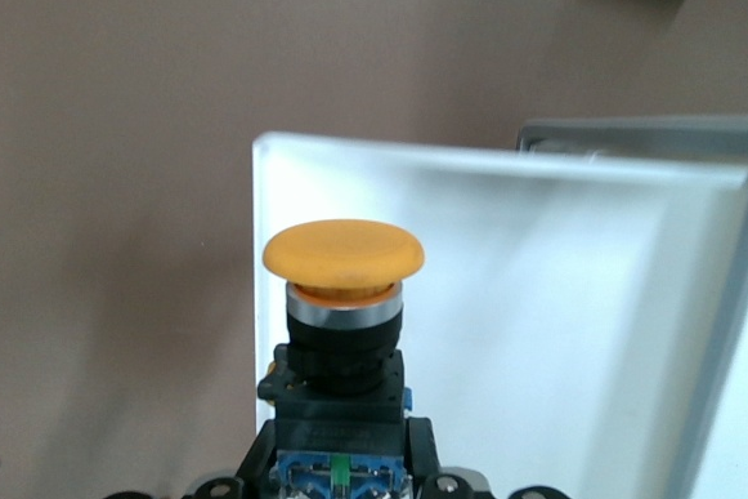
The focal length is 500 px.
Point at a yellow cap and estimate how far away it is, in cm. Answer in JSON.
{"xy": [357, 257], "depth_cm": 11.6}
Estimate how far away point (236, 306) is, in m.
0.47
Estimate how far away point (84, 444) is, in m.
0.52
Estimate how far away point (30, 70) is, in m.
0.41
